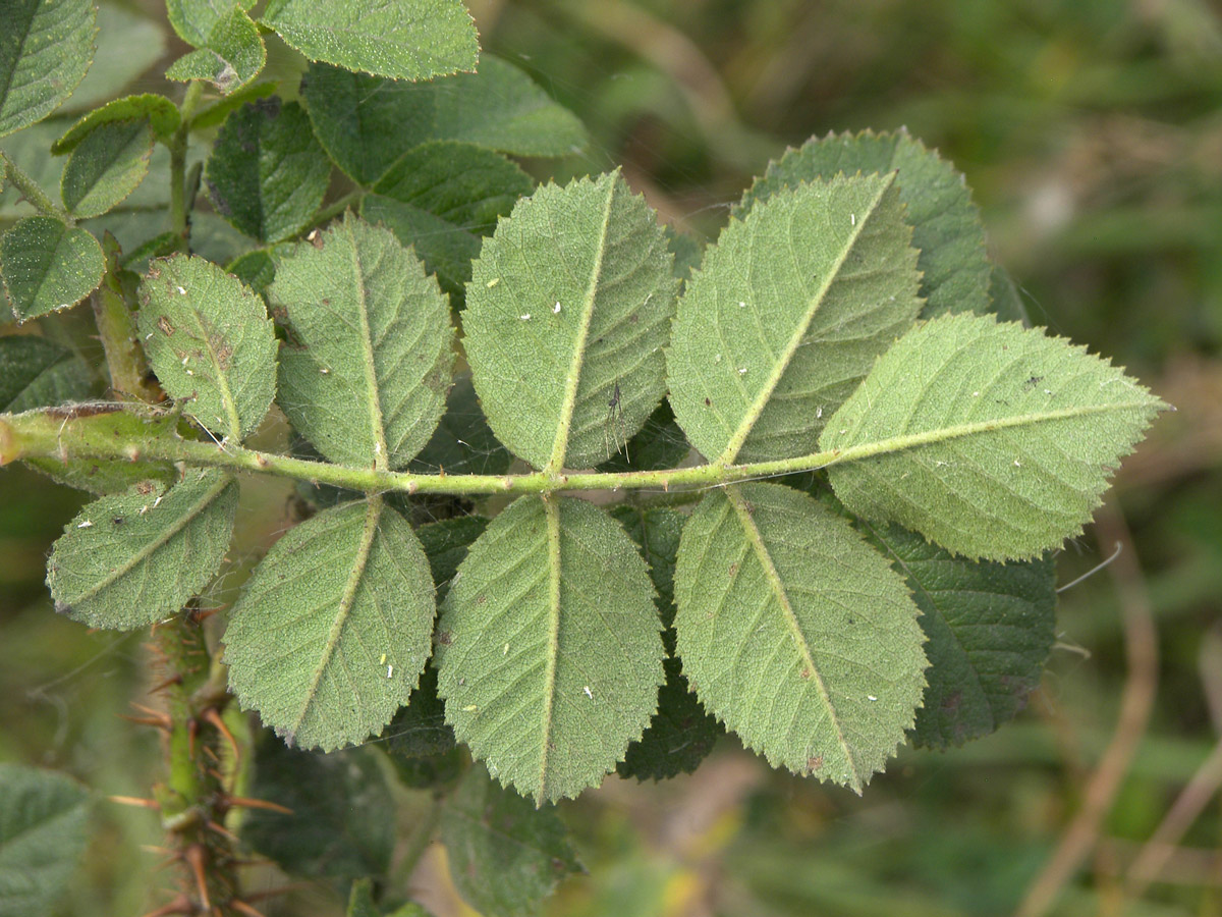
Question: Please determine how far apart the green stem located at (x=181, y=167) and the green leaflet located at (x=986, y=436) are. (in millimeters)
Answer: 68 mm

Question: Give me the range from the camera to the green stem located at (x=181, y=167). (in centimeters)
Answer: 10.7 cm

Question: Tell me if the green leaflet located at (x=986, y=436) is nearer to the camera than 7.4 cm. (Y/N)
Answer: N

